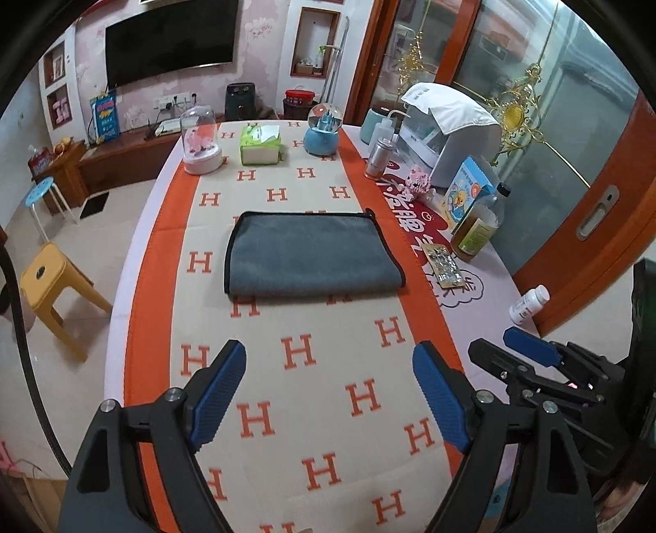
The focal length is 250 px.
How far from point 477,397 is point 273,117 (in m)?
2.105

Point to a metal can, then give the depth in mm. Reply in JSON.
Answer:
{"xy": [379, 158], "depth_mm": 588}

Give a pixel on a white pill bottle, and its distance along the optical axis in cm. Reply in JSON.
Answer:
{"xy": [529, 306], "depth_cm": 40.4}

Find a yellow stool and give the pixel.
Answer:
(49, 287)

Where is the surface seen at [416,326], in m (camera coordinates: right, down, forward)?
(0.153, 0.083, 0.404)

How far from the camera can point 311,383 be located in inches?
12.71

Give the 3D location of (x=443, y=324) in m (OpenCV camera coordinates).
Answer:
(0.211, 0.085, 0.417)

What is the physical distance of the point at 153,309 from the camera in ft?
1.091

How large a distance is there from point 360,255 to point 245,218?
0.752 feet

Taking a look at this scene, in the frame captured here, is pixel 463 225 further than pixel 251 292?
Yes

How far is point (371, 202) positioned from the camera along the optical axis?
57.7 cm

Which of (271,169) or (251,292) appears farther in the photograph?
(271,169)

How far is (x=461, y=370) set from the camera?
36.6 cm

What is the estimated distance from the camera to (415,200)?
0.628 metres

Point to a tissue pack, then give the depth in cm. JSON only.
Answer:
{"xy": [260, 146], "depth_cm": 55.1}

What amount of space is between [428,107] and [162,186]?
710 millimetres

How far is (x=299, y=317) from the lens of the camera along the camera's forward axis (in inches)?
14.86

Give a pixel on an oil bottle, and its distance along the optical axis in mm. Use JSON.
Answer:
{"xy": [478, 230], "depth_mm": 454}

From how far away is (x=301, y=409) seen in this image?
299mm

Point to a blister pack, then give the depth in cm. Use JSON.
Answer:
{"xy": [445, 265], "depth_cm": 49.4}

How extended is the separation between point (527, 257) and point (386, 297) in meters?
0.553

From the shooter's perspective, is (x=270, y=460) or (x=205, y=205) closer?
(x=270, y=460)

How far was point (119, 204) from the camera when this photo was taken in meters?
1.401
